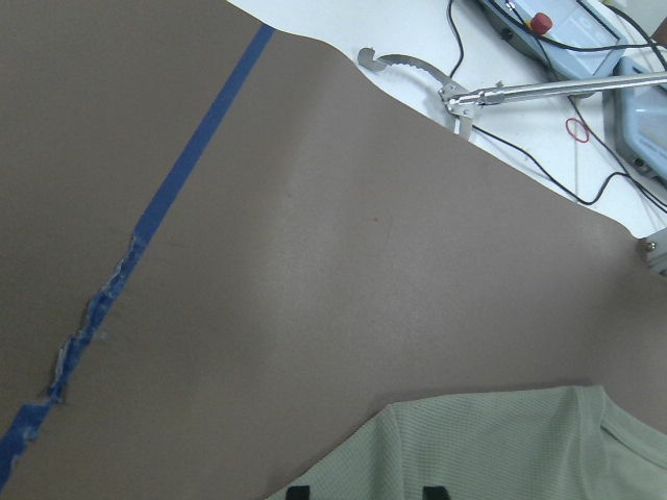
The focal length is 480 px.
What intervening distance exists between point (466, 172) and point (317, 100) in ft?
0.48

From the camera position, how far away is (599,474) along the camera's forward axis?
345 mm

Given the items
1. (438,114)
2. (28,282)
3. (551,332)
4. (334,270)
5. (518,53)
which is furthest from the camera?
(518,53)

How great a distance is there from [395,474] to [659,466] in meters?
0.25

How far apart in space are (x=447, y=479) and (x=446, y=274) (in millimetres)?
142

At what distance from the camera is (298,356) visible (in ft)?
0.92

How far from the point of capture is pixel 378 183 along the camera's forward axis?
37.2 cm

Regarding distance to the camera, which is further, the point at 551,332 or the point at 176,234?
the point at 551,332

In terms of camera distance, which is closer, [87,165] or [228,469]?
[228,469]

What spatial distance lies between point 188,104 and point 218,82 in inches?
1.30

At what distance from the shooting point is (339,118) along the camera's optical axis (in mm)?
382

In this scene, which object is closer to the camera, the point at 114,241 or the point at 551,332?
the point at 114,241

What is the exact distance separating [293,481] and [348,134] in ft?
0.82

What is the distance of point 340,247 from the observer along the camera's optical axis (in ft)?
1.08

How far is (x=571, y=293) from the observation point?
42.1cm

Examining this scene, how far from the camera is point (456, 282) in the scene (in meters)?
0.36

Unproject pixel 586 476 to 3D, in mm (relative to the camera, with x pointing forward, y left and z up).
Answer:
(338, -176, -157)

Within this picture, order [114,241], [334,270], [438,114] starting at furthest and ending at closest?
[438,114]
[334,270]
[114,241]

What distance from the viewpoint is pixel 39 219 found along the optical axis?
24.8 cm

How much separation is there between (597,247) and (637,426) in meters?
0.17

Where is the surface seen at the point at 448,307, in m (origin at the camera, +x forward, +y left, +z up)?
(0.350, -0.083, -0.040)

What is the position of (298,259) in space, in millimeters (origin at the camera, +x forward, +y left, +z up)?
(310, 23, -4)

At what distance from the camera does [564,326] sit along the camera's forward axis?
39.8 cm
